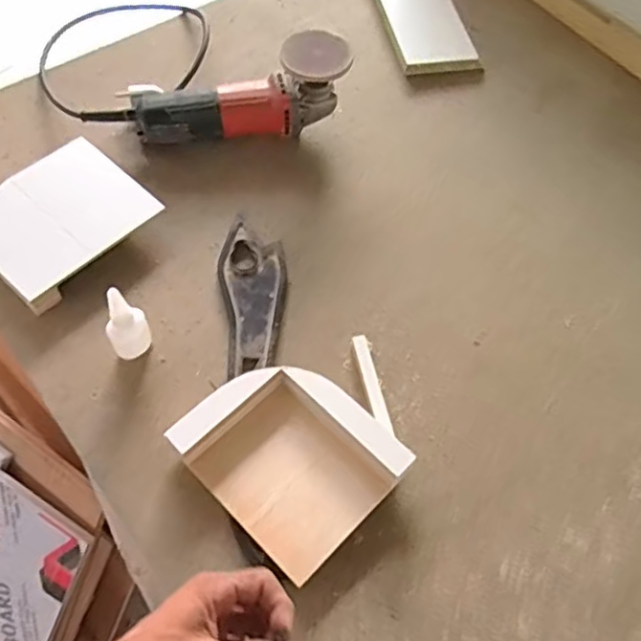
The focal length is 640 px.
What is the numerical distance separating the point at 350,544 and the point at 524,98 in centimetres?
63.1

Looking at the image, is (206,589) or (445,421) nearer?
(206,589)

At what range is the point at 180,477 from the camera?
1.957 feet

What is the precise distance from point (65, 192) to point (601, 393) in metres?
0.614

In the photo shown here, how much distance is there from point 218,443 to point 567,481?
1.114 ft

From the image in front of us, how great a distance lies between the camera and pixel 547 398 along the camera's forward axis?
0.669 m

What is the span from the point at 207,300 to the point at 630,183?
531 millimetres

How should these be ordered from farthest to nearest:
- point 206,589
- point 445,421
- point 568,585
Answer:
point 445,421 → point 568,585 → point 206,589

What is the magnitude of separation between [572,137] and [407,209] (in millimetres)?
254

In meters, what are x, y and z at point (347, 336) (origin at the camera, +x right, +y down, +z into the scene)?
(0.029, 0.017, 0.687)

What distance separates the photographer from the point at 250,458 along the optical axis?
594 mm

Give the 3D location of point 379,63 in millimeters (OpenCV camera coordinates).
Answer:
(80, -351, 881)

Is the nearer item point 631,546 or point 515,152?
point 631,546

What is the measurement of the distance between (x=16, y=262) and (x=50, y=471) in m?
0.443

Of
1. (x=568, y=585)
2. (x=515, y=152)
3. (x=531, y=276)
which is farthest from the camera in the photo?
(x=515, y=152)

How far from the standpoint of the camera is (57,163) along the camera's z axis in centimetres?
72.3

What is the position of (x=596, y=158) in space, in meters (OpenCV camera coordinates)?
(0.346, -0.203, 0.807)

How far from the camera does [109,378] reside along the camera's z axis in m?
0.645

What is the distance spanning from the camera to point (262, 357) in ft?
2.172

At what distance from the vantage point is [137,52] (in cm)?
87.3

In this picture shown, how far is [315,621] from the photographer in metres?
0.551

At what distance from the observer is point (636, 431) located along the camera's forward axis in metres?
0.659

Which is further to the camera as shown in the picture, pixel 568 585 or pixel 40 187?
pixel 40 187
